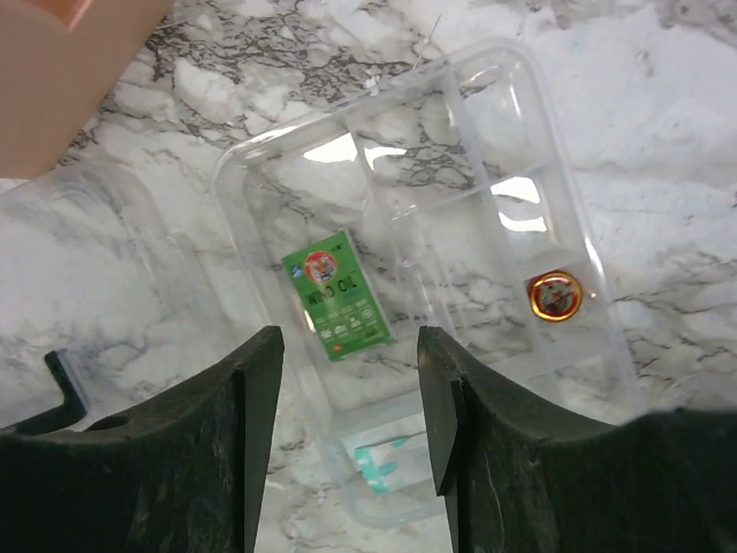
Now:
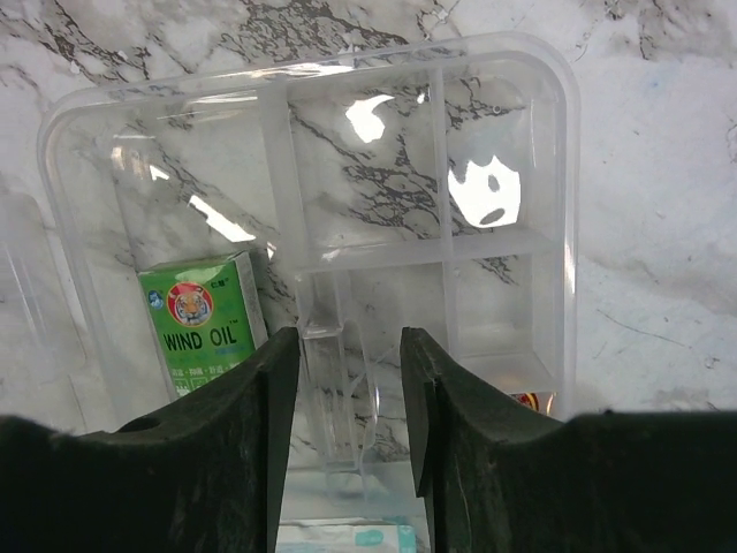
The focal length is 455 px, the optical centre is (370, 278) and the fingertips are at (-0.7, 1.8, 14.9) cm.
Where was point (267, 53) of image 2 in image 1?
[321, 96]
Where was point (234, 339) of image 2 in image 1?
[354, 284]
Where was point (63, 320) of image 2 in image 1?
[218, 315]
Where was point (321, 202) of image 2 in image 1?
[377, 181]
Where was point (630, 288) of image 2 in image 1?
[607, 182]
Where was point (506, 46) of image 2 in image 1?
[483, 47]
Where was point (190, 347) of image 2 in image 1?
[326, 298]
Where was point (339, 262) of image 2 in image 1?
[400, 218]
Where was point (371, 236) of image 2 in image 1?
[416, 195]
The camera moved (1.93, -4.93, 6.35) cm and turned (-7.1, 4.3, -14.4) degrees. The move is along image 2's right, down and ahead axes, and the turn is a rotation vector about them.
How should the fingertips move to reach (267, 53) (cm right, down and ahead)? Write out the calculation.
Match in image 1: (321, 96)
Lens distortion: small
With the camera's turn undone = (321, 96) rotated by (7.1, -4.3, 14.4) degrees = (340, 14)
Parallax in x = 340 - 267 = 73 px
Pixels from centre = 340 - 370 = -30 px
Depth = (focal length * move right - pixels from centre * move ahead) / parallax = (455 * 1.93 - (-30) * 6.35) / 73 = (878.15 - (-190.5)) / 73 = 1068.65 / 73 = 14.6 cm
Right of the camera = (x - centre x) * depth / focal length = (267 - 370) * 14.6 / 455 = -3.3 cm
Down from the camera = (y - centre y) * depth / focal length = (53 - 278) * 14.6 / 455 = -7.2 cm
From the fingertips = (right, down, depth) - fingertips = (-3.3, -7.2, 14.6) - (-0.7, 1.8, 14.9) = (-2.6, -9.0, -0.3) cm
Is that point where the fingertips would close? no
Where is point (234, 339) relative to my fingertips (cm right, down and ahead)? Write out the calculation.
Match in image 1: (354, 284)
Lens distortion: small
With the camera's turn undone = (354, 284) rotated by (7.1, -4.3, 14.4) degrees = (326, 219)
Parallax in y = 219 - 339 = -120 px
Pixels from centre = 219 - 278 = -59 px
Depth = (focal length * move down - pixels from centre * move ahead) / parallax = (455 * (-4.93) - (-59) * 6.35) / (-120) = (-2243.15 - (-374.65)) / (-120) = -1868.5 / (-120) = 15.6 cm
Right of the camera = (x - centre x) * depth / focal length = (234 - 370) * 15.6 / 455 = -4.7 cm
Down from the camera = (y - centre y) * depth / focal length = (339 - 278) * 15.6 / 455 = 2.1 cm
From the fingertips = (right, down, depth) - fingertips = (-4.7, 2.1, 15.6) - (-0.7, 1.8, 14.9) = (-4.0, 0.3, 0.7) cm
Is that point where the fingertips would close? maybe
